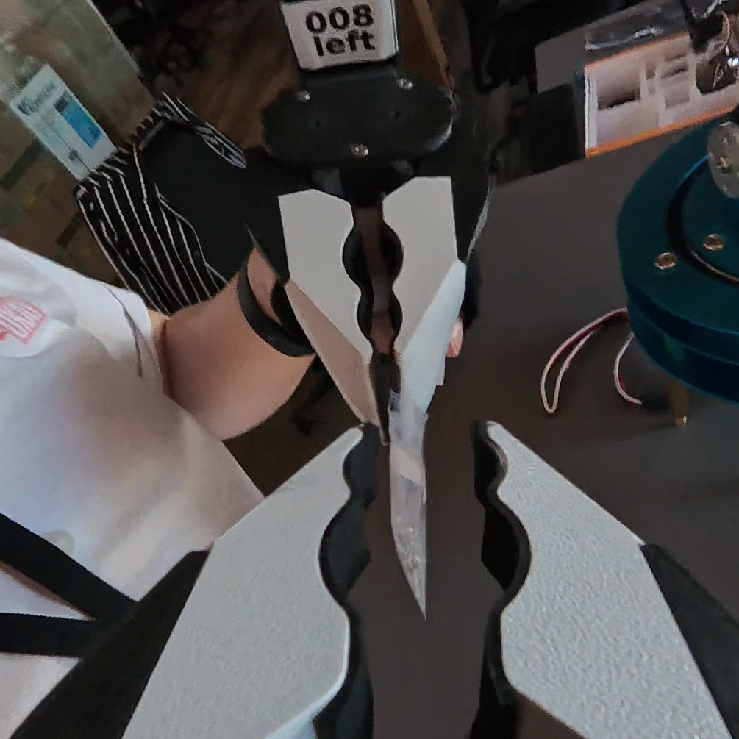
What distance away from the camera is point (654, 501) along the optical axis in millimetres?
202

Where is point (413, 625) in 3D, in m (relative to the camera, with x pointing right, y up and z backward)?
(0.018, -0.099, -0.212)

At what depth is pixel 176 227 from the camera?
1728 mm

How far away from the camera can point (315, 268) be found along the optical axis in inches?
8.19

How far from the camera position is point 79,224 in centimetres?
299.1

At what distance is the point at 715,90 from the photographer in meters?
1.118

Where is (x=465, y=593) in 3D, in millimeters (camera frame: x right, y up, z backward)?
(38, -87, -211)

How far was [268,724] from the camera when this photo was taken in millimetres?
63

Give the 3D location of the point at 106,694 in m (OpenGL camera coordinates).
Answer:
(-0.031, -0.040, -0.069)

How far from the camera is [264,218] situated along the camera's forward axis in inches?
8.90

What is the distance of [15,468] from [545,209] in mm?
305

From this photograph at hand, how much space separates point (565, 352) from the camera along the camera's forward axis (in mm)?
273

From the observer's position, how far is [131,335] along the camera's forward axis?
40.3 centimetres
